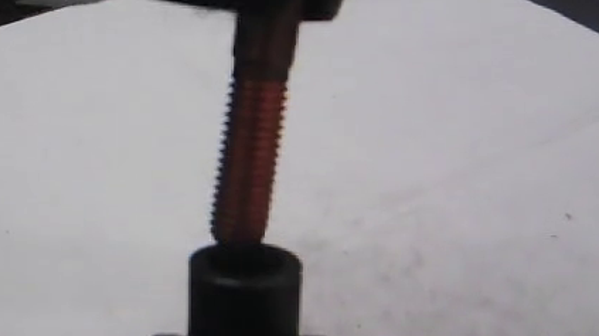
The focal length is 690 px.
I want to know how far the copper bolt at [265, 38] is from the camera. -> ~10.1 cm.
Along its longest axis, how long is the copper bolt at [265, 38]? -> ~3.5 cm.
